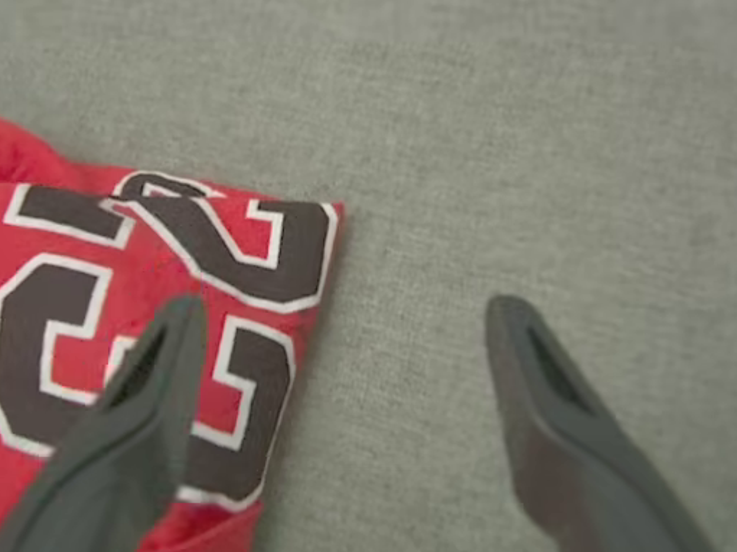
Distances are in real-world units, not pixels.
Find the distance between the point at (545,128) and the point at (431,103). 1.4in
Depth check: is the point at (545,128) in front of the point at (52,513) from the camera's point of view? No
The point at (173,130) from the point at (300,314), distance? 3.3in
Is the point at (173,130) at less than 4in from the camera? No
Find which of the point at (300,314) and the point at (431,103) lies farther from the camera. The point at (431,103)
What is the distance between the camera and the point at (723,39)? 8.5in
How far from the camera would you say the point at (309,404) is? 7.5in
